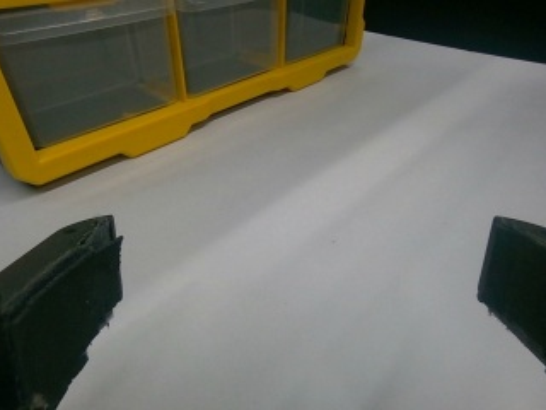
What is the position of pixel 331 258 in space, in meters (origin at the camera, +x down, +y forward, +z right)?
(0.029, 0.204, 0.032)

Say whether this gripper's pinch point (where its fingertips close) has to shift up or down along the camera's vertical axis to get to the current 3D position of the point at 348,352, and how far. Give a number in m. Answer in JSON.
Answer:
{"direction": "down", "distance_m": 0.056}

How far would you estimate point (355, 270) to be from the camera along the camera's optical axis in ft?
0.648

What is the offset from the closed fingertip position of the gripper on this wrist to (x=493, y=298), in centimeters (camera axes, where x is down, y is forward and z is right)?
(1.0, -4.2, 3.5)

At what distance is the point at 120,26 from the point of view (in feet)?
0.786

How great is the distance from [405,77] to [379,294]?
32.6 cm

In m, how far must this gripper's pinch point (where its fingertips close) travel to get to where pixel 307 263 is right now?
0.091

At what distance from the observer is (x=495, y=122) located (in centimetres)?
34.2

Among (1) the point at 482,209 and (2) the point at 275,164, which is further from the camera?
(2) the point at 275,164

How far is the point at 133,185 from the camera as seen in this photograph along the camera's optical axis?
254 mm

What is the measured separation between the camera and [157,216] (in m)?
0.229

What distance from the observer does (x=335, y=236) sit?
0.218m

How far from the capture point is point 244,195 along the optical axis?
24.8cm

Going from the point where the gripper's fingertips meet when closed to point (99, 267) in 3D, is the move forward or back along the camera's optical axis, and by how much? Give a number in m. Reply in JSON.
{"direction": "back", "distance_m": 0.033}

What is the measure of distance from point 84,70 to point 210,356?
19.5 cm

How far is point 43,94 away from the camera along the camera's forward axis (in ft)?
0.736

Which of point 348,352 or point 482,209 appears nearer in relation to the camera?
point 348,352

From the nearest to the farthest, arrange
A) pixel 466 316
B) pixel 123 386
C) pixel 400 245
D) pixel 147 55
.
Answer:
pixel 123 386, pixel 466 316, pixel 400 245, pixel 147 55

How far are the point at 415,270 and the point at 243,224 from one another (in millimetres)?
100

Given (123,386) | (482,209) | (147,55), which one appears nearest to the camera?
(123,386)

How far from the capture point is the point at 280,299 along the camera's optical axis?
18.2cm

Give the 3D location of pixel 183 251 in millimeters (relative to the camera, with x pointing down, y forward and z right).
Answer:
(26, 206, -50)

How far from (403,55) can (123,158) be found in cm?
39.4

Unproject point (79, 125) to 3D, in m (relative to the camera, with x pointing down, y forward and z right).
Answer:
(-0.054, 0.250, -0.133)

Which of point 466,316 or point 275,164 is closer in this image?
point 466,316

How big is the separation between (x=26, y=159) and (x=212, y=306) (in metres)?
0.153

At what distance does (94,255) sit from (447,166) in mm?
266
